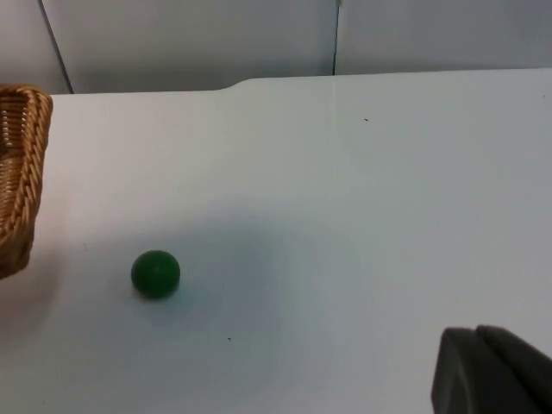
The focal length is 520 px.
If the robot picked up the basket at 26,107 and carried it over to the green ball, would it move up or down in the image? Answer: Down.
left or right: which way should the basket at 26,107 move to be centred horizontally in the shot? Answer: Right.
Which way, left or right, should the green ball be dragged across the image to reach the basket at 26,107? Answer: Left.
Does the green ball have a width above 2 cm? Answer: Yes.
